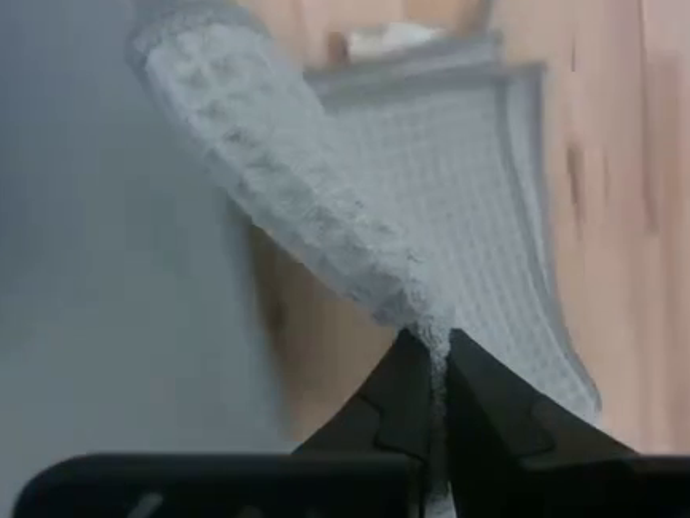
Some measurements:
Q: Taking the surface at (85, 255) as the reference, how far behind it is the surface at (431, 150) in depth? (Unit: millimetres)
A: 29
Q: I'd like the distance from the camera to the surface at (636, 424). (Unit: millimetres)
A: 275
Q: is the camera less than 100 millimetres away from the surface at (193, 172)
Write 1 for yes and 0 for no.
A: 0
